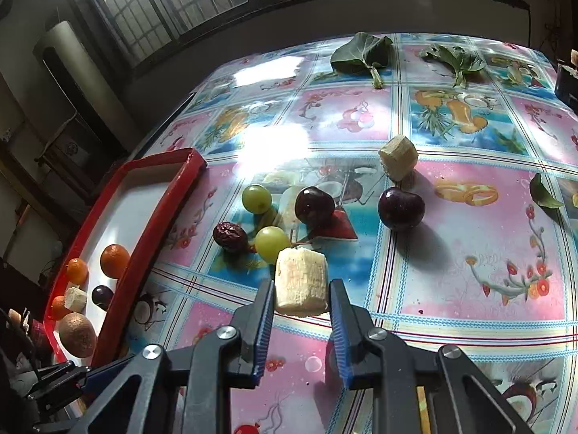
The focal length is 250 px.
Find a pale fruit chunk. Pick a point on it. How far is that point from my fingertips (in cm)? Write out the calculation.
Where the fingertips would meet: at (302, 293), depth ≈ 12.9 cm
Pale fruit chunk: at (301, 269), depth ≈ 10.9 cm
Forward = object depth − fingertip depth = 10.9 − 12.9 = -2.0 cm
Right of the fingertips ≈ 0.0 cm
Down from the fingertips ≈ -1.7 cm
Distance = √(forward² + right² + down²) = √((-2.0)² + 0.0² + (-1.7)²) = 2.6 cm
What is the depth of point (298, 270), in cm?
10.9
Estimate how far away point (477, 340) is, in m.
0.10
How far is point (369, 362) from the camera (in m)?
0.07
